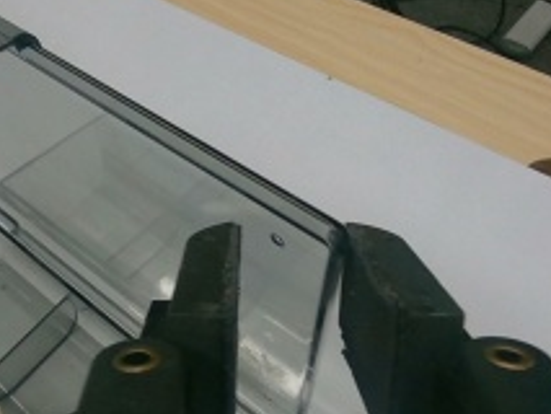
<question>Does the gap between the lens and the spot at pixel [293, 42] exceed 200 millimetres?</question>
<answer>Yes.</answer>
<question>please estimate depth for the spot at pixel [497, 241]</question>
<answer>285 millimetres.</answer>
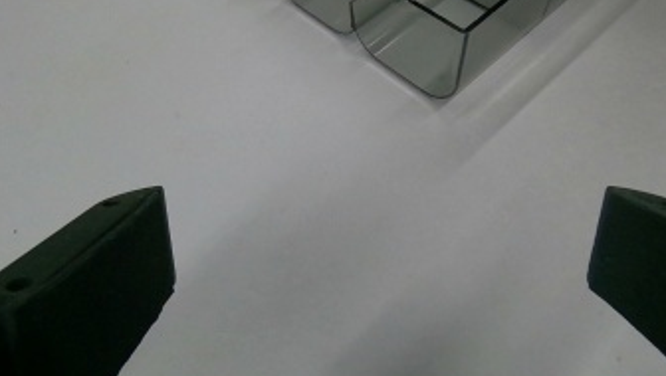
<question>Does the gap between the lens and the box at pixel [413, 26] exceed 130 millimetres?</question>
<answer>Yes.</answer>
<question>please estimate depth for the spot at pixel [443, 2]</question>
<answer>218 millimetres.</answer>
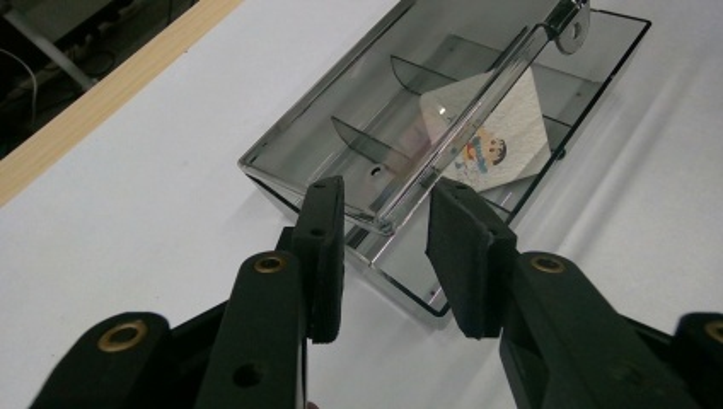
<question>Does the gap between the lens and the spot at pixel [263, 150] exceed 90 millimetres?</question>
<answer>Yes.</answer>
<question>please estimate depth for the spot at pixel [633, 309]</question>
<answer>164 millimetres.</answer>
